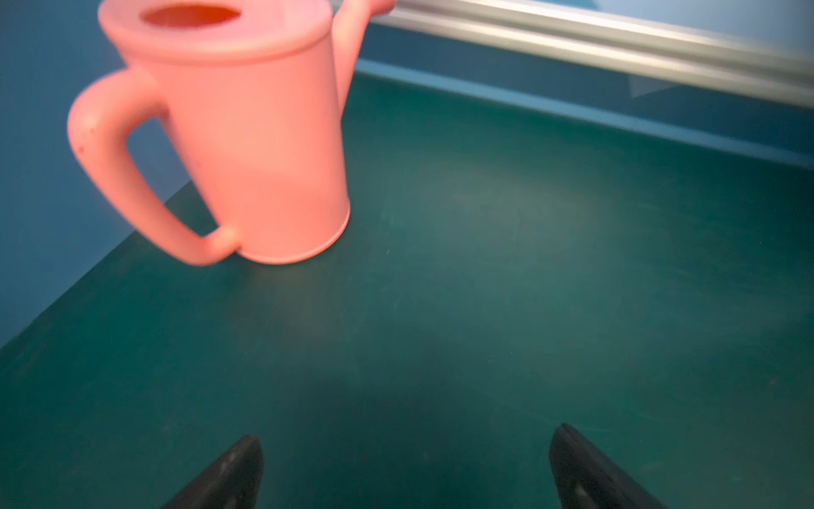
Operator: What's the straight-line gap from fingertip to the pink watering can at x=238, y=71 (centimetres)?
Robot: 13.6
